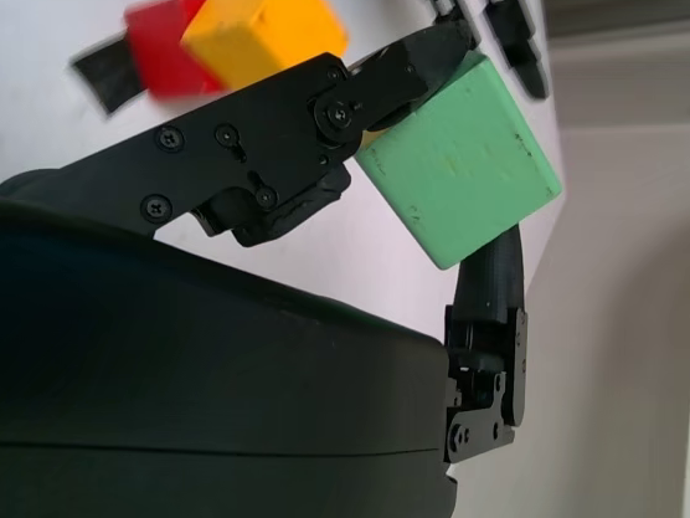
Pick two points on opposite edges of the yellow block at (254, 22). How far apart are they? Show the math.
Real span ≈ 7.0 cm
Endpoints: (184, 46), (325, 0)
Span in pixels = sqrt((325 - 184)^2 + (46 - 0)^2) = 148 px
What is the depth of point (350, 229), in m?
0.428
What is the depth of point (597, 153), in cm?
143.0
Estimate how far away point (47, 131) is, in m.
0.227
